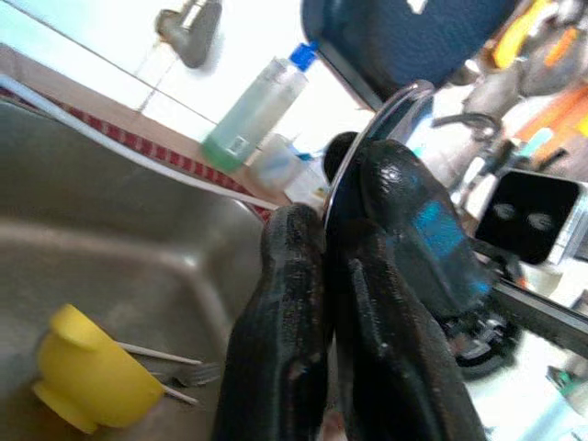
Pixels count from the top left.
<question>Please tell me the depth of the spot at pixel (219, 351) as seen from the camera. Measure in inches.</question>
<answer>Approximately 19.6 inches</answer>
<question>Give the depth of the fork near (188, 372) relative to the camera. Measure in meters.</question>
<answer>Approximately 0.442 meters</answer>
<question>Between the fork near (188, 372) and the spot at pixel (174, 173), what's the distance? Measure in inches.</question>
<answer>Approximately 9.4 inches</answer>
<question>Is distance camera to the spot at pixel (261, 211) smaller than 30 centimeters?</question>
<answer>No</answer>
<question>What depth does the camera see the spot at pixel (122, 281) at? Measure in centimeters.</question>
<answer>Approximately 46.7 centimeters</answer>
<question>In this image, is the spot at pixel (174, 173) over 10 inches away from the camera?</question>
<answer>Yes</answer>
